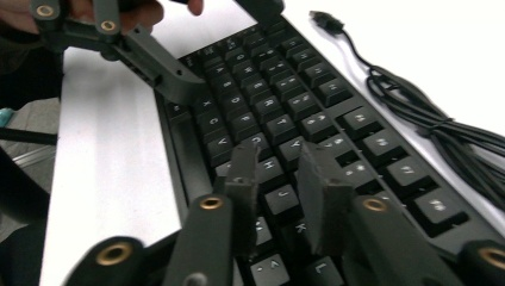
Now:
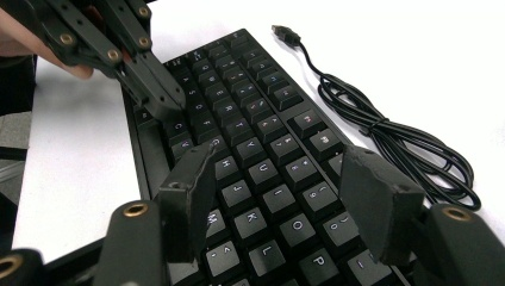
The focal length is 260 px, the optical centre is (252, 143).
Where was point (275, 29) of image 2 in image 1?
[314, 14]
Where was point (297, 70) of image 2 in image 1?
[340, 61]
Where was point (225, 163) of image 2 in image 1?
[268, 165]
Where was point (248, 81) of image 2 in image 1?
[288, 73]
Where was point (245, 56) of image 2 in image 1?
[284, 45]
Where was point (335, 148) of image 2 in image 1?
[393, 152]
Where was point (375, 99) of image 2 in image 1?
[433, 95]
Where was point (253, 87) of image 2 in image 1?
[294, 80]
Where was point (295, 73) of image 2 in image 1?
[339, 64]
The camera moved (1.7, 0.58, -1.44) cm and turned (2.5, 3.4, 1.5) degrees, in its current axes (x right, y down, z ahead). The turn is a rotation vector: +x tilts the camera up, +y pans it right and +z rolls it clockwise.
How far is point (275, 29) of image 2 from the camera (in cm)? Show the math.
Match in image 1: (314, 14)
Lens distortion: small
Corrected for the turn = (314, 14) rotated by (-2.5, -3.4, -1.5) degrees = (294, 28)
Shift in x = 294 - 275 = 19 px
Pixels from centre = 294 - 252 = 42 px
Depth = (focal length * move right - pixels from centre * move ahead) / shift = (260 * 1.7 - 42 * (-1.44)) / 19 = (442 - (-60.48)) / 19 = 502.48 / 19 = 26.4 cm
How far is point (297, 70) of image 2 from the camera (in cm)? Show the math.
Match in image 1: (340, 61)
Lens distortion: small
Corrected for the turn = (340, 61) rotated by (-2.5, -3.4, -1.5) degrees = (320, 73)
Shift in x = 320 - 297 = 23 px
Pixels from centre = 320 - 252 = 68 px
Depth = (focal length * move right - pixels from centre * move ahead) / shift = (260 * 1.7 - 68 * (-1.44)) / 23 = (442 - (-97.92)) / 23 = 539.92 / 23 = 23.5 cm
